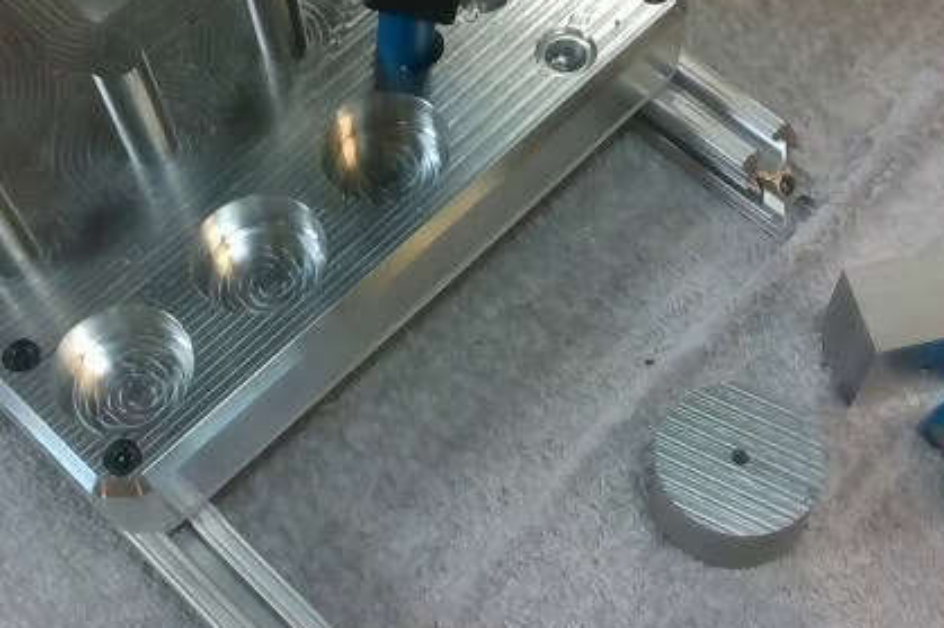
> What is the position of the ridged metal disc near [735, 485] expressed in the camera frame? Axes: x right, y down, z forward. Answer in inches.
(3.1, 1.6, 15.6)
